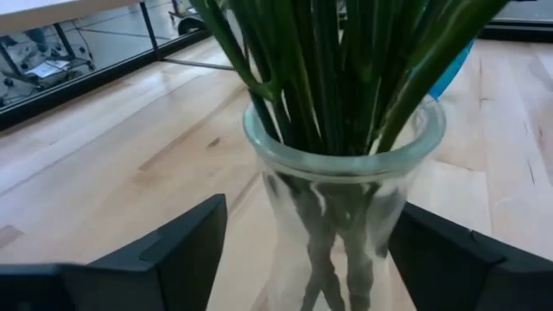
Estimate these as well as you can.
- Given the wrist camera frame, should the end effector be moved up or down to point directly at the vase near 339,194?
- Up
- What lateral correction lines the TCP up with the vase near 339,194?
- 0.2 in to the right
